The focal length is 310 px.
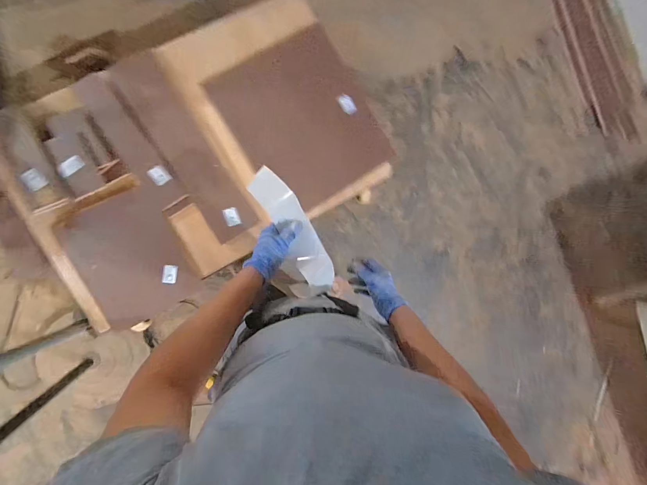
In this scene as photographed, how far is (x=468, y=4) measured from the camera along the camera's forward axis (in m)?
1.45

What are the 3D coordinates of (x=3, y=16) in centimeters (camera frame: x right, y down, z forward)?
(-109.3, -77.3, 104.2)

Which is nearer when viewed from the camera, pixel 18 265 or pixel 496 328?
pixel 18 265

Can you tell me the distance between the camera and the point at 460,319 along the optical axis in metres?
1.42

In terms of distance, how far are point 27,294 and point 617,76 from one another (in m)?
2.58

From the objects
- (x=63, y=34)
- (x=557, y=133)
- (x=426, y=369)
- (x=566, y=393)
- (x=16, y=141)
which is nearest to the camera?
(x=426, y=369)

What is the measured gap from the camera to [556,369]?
1362mm

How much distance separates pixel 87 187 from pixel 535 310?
1807 mm

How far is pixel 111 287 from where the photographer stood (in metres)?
1.05

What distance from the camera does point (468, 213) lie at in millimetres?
1398

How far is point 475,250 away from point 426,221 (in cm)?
27.8

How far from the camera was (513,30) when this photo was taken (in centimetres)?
146.6

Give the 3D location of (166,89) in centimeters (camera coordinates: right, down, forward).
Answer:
(-52.1, -50.8, 101.5)

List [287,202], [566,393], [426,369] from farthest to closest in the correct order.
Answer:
[566,393]
[287,202]
[426,369]

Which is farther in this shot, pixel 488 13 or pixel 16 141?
pixel 488 13

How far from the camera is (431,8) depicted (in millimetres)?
1478

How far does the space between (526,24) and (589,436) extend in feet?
6.19

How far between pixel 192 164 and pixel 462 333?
1.34 meters

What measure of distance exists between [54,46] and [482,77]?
1.75 metres

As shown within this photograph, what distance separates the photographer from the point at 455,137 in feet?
4.58

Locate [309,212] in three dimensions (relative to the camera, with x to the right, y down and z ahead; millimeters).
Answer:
(-51, -109, 1118)

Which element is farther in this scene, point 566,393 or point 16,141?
point 566,393

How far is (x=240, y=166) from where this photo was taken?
1029 mm
